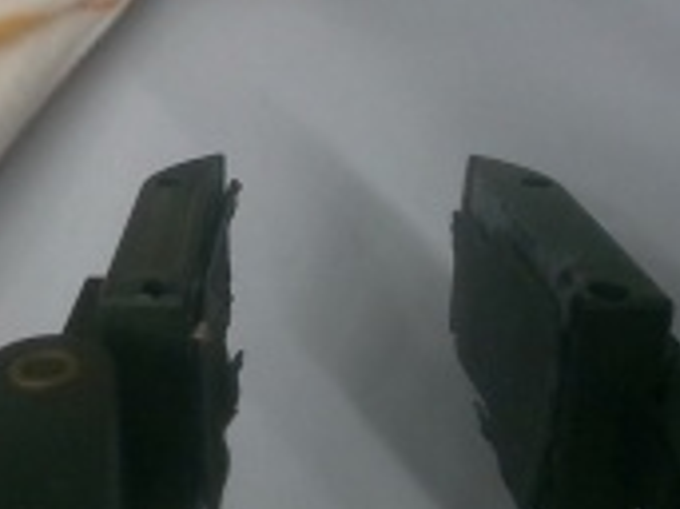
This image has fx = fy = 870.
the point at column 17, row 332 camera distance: 14.5 cm
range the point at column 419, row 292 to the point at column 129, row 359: 7.1 cm
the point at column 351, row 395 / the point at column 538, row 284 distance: 6.2 cm
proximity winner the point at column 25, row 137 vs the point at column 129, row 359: the point at column 129, row 359
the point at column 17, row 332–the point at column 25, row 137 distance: 3.6 cm
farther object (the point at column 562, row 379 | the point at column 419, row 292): the point at column 419, row 292
